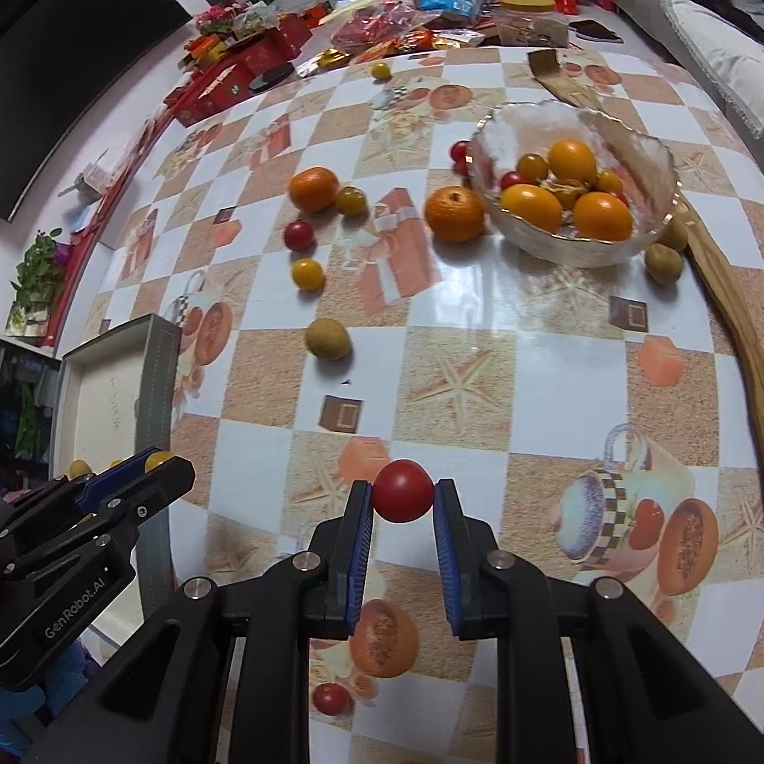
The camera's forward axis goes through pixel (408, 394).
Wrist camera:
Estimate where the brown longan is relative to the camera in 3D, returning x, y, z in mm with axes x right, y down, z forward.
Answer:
(-40, -34, 195)
